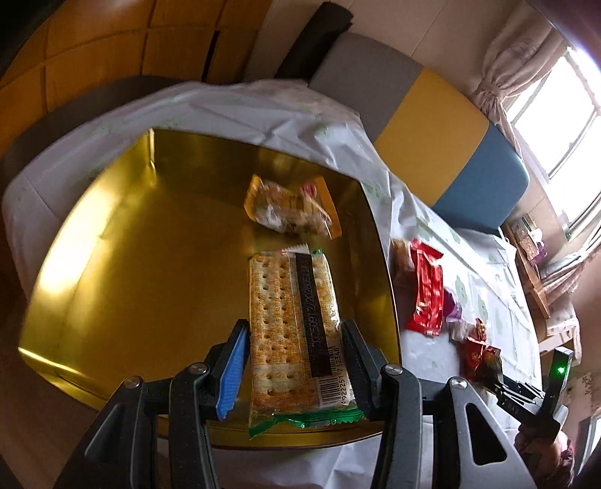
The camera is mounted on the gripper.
Out of pixel (372, 253) and pixel (286, 98), closest to the camera is pixel (372, 253).
For pixel (247, 178) versus pixel (331, 97), the deeper object is pixel (331, 97).
Pixel (364, 210) and pixel (286, 98) sit about 49.2 centimetres from each other.
A straight line from pixel (372, 253) to pixel (380, 263) would be 1.8 centimetres long.
In the depth comparison of pixel (380, 263) and pixel (293, 97), the closer one is pixel (380, 263).
